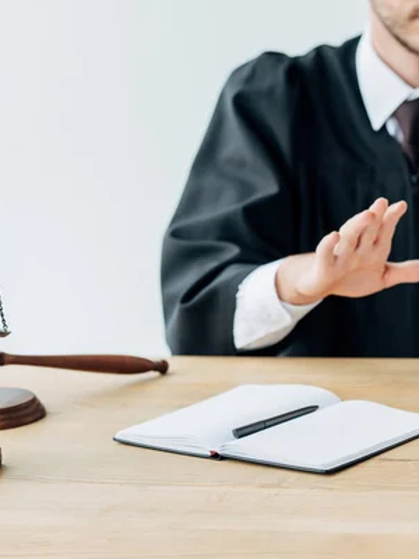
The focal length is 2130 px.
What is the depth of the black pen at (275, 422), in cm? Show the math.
Edge pixels: (232, 435), (319, 406)
Physical size parallel to the image plane ≈ 8.3 cm
Size in the image = sqrt((319 - 232)^2 + (435 - 406)^2) = 92 px
Distance = focal length * physical size / size in the image = 2130 * 8.3 / 92 = 192.2 cm
